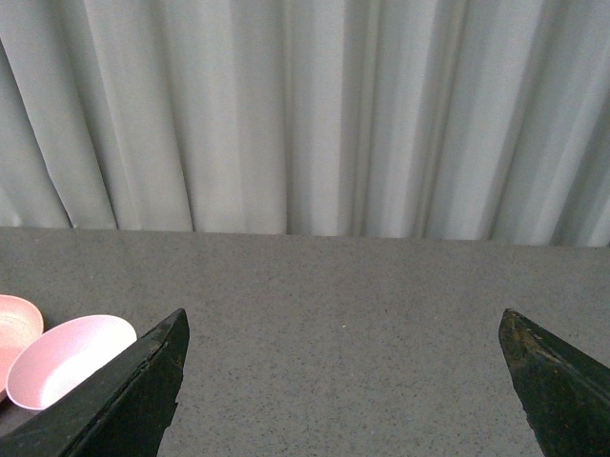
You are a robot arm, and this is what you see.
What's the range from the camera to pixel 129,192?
The camera is 66.9 cm from pixel 129,192.
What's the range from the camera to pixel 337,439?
The camera is 36.5 cm from pixel 337,439.
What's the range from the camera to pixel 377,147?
The camera is 65.0 cm from pixel 377,147.
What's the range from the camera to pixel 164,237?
The camera is 67.9 cm from pixel 164,237.
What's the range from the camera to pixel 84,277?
The camera is 58.3 cm from pixel 84,277.
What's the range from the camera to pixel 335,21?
The camera is 51.7 cm from pixel 335,21.
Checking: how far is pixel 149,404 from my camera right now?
Looks like 7.9 cm.
